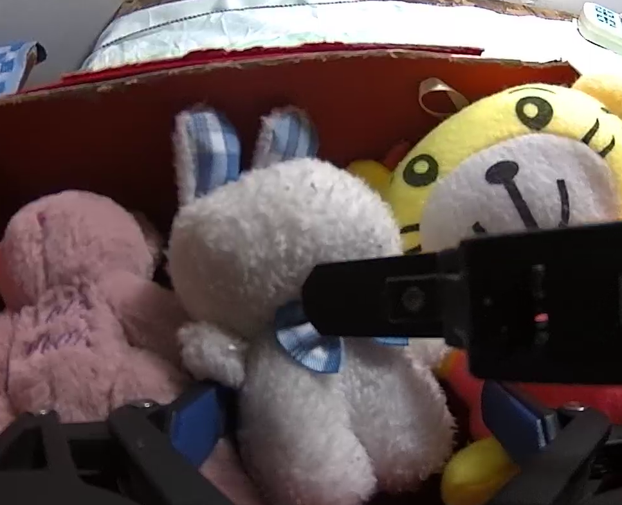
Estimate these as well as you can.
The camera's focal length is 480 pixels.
Measured from the camera, pixel [152, 455] is 0.078 m away.
Measured from the camera, pixel [159, 491] is 0.066 m away.
Measured from the camera, pixel [382, 306] is 0.106 m away.
Measured from the camera, pixel [320, 207] is 0.144 m away.
